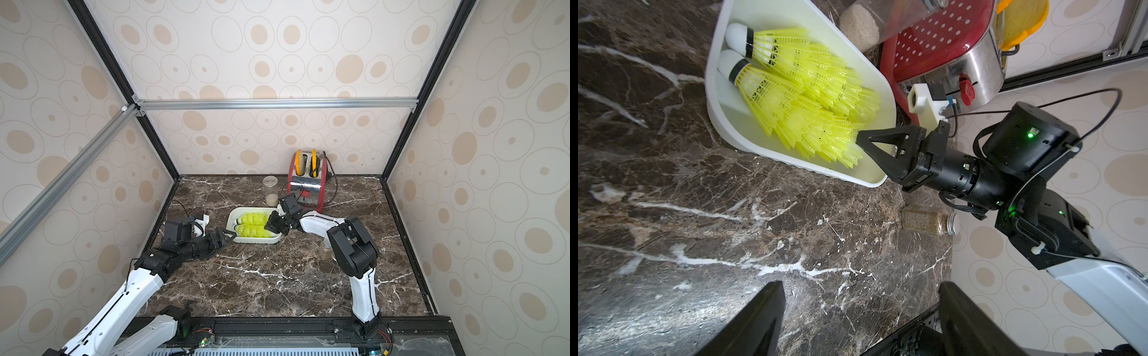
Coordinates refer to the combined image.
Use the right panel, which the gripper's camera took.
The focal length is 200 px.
The forward distance from the fingertips along the approach axis to the storage box at (726, 120) is 3.6 inches.
Getting the TCP in line with the storage box at (726, 120) takes 4.0 inches to the left and 2.2 inches up.
